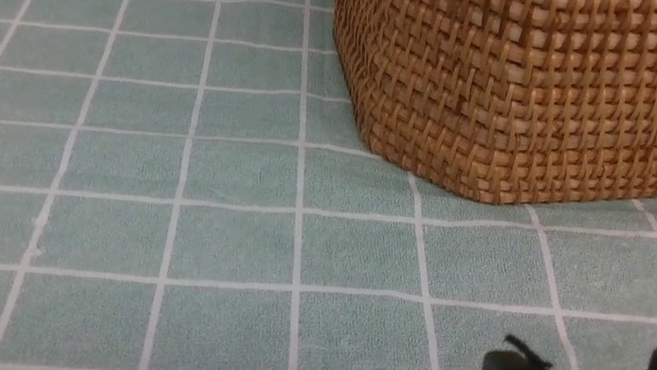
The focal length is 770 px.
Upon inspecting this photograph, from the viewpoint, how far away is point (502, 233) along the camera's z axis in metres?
0.31

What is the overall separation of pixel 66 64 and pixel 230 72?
7.5 centimetres

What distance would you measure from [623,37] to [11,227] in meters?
0.23

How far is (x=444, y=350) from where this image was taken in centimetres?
26.4

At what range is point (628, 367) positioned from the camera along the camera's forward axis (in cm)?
26.8

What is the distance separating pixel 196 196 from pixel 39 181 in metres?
0.06

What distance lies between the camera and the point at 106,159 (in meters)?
0.31

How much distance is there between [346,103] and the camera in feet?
1.17

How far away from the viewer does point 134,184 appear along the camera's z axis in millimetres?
304

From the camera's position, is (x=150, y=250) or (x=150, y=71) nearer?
(x=150, y=250)

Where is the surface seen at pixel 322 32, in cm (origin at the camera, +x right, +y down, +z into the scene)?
(-0.3, -7.8, 39.7)

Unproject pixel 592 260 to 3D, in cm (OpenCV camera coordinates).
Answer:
(10.2, 3.0, 30.4)

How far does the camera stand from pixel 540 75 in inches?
11.05

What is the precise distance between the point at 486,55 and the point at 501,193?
2.43 inches

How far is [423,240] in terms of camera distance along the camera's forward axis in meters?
0.30

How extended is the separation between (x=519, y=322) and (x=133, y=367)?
13.6cm

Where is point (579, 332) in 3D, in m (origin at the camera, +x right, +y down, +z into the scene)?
(0.089, 0.052, 0.277)

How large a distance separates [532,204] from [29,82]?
0.23 meters

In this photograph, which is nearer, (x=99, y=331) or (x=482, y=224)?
(x=99, y=331)

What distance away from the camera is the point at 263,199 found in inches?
12.07
